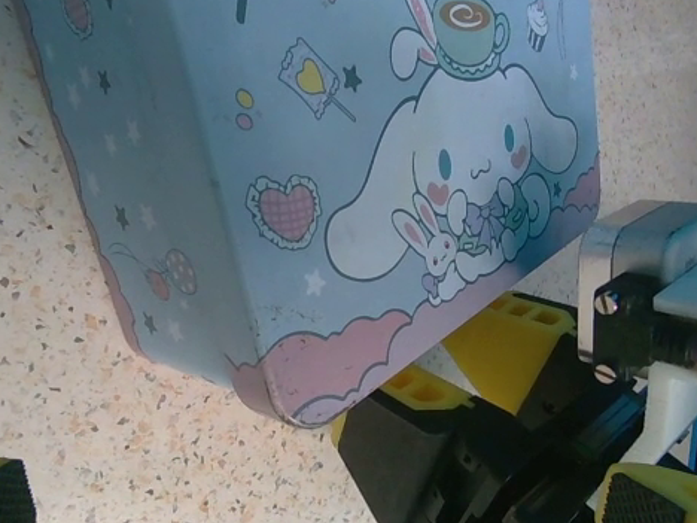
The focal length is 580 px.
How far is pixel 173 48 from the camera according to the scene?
10.3cm

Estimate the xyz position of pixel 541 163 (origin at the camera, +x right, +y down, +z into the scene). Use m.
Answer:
(0.062, -0.032, 0.193)

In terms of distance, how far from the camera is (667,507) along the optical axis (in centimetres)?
7.9

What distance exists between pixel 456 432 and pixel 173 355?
86mm

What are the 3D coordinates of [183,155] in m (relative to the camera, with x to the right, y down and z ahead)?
(-0.032, -0.021, 0.112)

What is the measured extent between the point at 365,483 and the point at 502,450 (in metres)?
0.058

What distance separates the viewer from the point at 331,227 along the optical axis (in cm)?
12.8

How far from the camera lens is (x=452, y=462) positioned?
0.177m

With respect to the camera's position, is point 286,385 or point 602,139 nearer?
point 286,385

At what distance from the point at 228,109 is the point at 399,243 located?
5.6 centimetres

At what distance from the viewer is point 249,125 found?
11.2cm

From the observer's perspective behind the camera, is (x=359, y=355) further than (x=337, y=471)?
No

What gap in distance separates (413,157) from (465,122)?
2.5cm

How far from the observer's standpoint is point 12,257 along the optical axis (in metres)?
0.147

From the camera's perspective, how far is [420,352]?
154 millimetres

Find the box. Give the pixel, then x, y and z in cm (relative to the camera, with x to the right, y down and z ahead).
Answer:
(317, 145), at (-0.7, -2.5, 12.5)

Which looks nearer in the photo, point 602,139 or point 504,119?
point 504,119

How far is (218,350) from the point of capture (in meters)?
0.128
